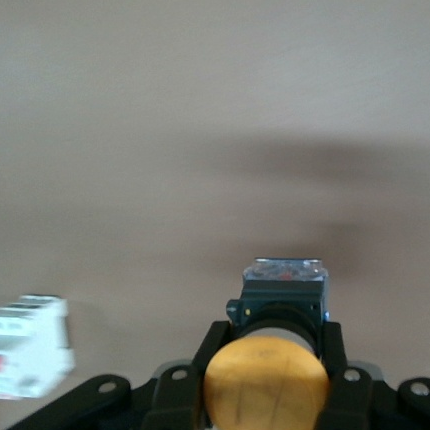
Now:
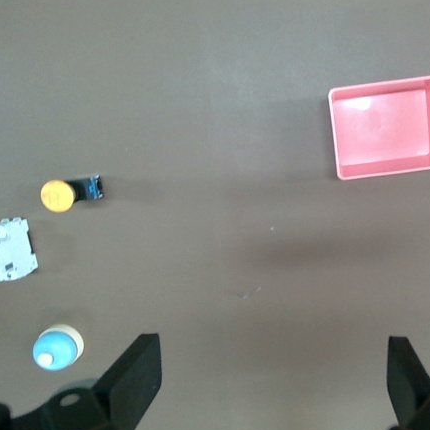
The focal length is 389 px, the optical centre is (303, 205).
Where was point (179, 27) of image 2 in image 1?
[362, 27]
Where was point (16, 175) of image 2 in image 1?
[57, 232]
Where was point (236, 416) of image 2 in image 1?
out of view
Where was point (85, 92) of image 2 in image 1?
[183, 117]
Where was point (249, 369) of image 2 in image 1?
out of view
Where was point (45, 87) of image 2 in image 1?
[120, 101]
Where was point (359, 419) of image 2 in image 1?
out of view
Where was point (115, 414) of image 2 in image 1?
on the gripper
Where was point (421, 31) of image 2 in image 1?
out of view
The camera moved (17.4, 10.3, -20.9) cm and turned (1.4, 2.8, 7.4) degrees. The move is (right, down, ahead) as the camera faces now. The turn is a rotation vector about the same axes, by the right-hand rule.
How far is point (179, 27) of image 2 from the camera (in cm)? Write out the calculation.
Same point in image 1: (362, 27)
Lens distortion: small
Without the rotation = (362, 27) rotated by (-1.4, -2.8, -7.4) degrees = (320, 34)
Parallax in x = 320 - 179 = 141 px
Pixels from centre = 320 - 303 = 17 px
Depth = (focal length * move right - pixels from centre * move ahead) / parallax = (389 * 17.4 - 17 * (-20.9)) / 141 = (6768.6 - (-355.3)) / 141 = 7123.9 / 141 = 50.5 cm
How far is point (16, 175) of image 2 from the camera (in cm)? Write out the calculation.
Same point in image 1: (57, 232)
Lens distortion: small
Without the rotation = (57, 232) rotated by (-1.4, -2.8, -7.4) degrees = (35, 276)
Parallax in y = 276 - 175 = 101 px
Pixels from centre = 276 - 205 = 71 px
Depth = (focal length * move down - pixels from centre * move ahead) / parallax = (389 * 10.3 - 71 * (-20.9)) / 101 = (4006.7 - (-1483.9)) / 101 = 5490.6 / 101 = 54.4 cm
